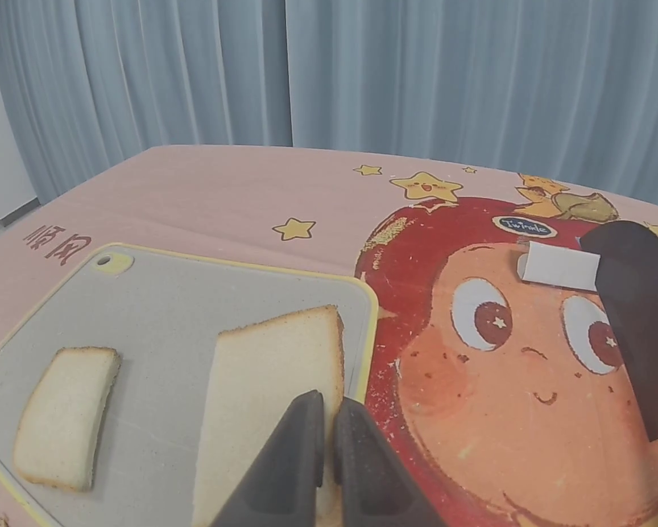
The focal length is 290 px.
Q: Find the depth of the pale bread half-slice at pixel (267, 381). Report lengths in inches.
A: 4 in.
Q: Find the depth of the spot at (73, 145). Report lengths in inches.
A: 57 in.
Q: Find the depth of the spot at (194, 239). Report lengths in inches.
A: 10 in.
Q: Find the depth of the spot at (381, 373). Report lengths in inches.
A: 6 in.
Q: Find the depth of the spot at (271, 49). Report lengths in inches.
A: 30 in.
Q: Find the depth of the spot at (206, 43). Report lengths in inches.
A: 33 in.
